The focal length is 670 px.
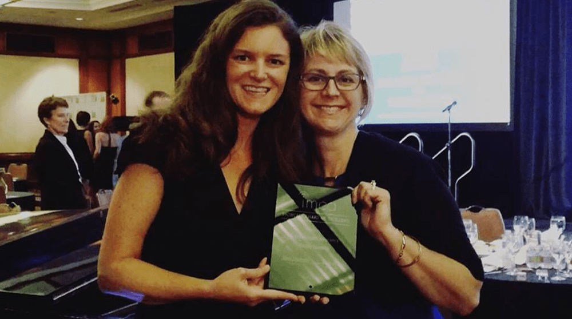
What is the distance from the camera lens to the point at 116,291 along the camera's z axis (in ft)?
4.45

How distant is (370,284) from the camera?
145 cm

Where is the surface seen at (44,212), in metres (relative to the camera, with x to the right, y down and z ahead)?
(-0.87, 0.19, 2.41)

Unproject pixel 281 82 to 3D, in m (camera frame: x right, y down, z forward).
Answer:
(-0.01, -0.16, 1.44)

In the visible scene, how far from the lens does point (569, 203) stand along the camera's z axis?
6.07m

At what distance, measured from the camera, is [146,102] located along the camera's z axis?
418 centimetres

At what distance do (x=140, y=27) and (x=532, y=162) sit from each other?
7.51 metres

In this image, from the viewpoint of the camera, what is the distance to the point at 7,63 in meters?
11.4

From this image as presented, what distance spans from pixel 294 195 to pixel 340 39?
1.25 ft

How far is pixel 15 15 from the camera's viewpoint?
10.8 metres

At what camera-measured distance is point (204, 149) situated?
4.59 ft

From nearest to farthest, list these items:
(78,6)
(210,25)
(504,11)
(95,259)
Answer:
(210,25) → (95,259) → (504,11) → (78,6)

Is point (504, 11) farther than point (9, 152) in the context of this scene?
No

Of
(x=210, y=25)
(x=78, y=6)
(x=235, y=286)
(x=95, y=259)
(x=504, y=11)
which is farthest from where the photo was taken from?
(x=78, y=6)

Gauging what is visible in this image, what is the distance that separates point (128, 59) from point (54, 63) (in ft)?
4.32

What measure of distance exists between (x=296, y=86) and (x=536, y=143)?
17.1ft

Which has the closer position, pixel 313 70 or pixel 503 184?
pixel 313 70

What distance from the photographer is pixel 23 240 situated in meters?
1.80

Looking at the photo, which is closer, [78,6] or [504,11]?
[504,11]

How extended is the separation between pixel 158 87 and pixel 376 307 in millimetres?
10178

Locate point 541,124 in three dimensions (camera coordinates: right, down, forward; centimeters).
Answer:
(233, -32, 613)

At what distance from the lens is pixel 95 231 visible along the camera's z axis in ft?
7.11

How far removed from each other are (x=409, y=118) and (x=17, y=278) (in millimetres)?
5120
